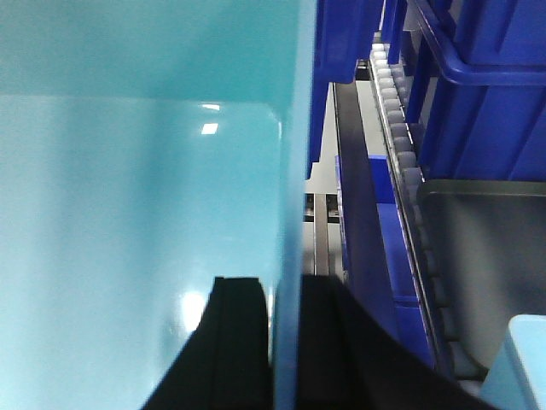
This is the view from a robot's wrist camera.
| camera range to the spot at 455,63 | 43.0 cm |
| camera range to the cyan tub near 127,213 | 20.4 cm |
| camera range to the spot at 101,63 | 22.7 cm |
| camera range to the spot at 239,348 | 8.2 cm |
| camera range to the spot at 245,183 | 21.5 cm |
| camera range to the spot at 473,125 | 47.2 cm |
| nearer item, the spot at 107,18 vs the spot at 467,370 | The spot at 107,18 |
| the cyan tub near 127,213 to the spot at 467,370 straight line | 32.5 cm |
